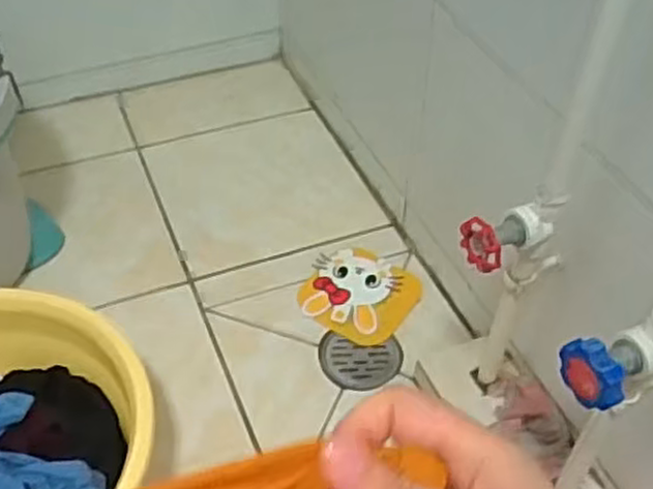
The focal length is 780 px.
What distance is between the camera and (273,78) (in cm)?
142.6

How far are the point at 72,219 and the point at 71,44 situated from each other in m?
0.329

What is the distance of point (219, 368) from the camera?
952 millimetres

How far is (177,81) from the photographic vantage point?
1.383 metres

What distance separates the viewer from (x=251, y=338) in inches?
40.01

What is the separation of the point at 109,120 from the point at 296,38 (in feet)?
1.175

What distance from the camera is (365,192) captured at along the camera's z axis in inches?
46.67

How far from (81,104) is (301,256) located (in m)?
0.509

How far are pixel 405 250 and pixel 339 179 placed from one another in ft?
0.580

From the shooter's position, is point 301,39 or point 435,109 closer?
point 435,109

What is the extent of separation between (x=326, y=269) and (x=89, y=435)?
0.414 meters

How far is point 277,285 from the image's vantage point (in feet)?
3.499

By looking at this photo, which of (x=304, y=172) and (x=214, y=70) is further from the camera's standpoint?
(x=214, y=70)

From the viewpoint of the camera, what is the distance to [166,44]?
4.458 ft

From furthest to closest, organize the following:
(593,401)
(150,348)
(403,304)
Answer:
(403,304) → (150,348) → (593,401)

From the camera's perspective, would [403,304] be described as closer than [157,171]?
Yes

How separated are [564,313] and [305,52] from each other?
2.441 feet

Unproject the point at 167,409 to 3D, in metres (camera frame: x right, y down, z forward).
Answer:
(-0.188, 0.195, 0.914)

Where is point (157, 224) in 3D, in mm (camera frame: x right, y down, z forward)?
(-250, -29, 1148)

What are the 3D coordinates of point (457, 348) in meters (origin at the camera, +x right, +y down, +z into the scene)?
(0.162, 0.129, 0.962)

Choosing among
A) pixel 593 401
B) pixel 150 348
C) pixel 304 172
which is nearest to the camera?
pixel 593 401

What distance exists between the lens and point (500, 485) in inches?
9.52

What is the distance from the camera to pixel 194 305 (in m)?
1.005
